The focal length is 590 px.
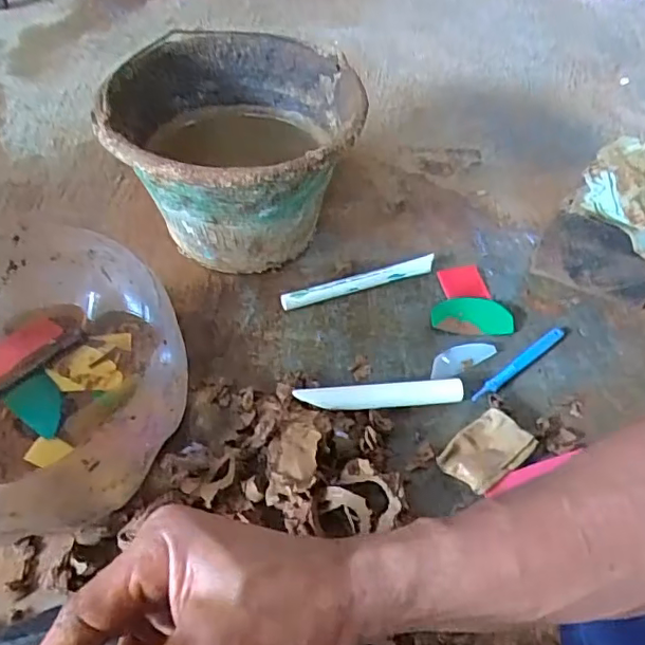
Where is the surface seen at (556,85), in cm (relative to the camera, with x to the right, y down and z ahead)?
(35.9, -36.4, 90.6)

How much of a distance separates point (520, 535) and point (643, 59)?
0.932 metres

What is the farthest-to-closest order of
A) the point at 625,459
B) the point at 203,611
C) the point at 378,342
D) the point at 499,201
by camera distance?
the point at 499,201, the point at 378,342, the point at 625,459, the point at 203,611

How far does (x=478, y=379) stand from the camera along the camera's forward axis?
1.822 feet

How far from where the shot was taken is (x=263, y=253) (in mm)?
617

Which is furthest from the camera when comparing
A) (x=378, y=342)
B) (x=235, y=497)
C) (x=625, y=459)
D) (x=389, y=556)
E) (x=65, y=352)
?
(x=378, y=342)

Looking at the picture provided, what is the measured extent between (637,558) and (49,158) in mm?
795

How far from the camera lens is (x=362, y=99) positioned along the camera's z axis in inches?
22.53

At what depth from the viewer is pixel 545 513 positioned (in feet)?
0.891

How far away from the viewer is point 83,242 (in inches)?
20.31

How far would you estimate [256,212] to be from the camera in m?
0.553

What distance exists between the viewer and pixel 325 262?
25.77 inches

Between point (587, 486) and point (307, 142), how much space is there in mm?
531

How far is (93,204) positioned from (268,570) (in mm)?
598

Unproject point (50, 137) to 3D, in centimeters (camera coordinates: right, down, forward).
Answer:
(-38.1, -25.8, 82.8)

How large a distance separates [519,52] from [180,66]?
1.998 ft

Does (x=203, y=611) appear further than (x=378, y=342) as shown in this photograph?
No

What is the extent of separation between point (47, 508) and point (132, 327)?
0.716 ft

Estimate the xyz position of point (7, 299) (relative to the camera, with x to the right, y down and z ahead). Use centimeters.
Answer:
(-29.1, -2.1, 54.7)

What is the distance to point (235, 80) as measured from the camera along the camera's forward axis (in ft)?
2.236

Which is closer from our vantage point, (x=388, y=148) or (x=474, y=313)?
(x=474, y=313)

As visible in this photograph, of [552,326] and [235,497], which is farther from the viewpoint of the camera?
[552,326]

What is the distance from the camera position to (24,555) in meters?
0.452
